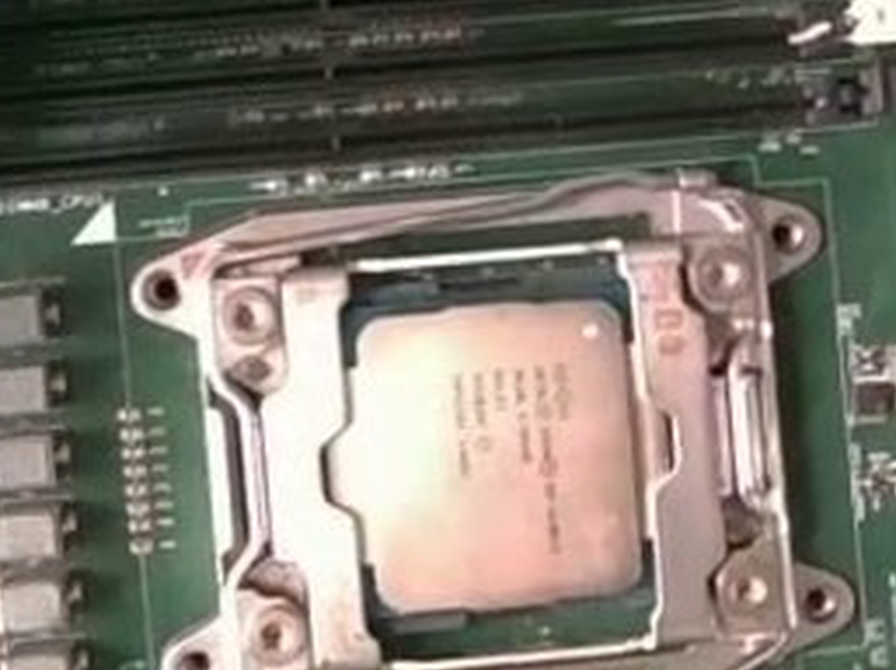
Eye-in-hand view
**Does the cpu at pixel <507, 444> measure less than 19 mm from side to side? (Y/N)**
N

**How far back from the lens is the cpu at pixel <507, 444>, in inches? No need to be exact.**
8

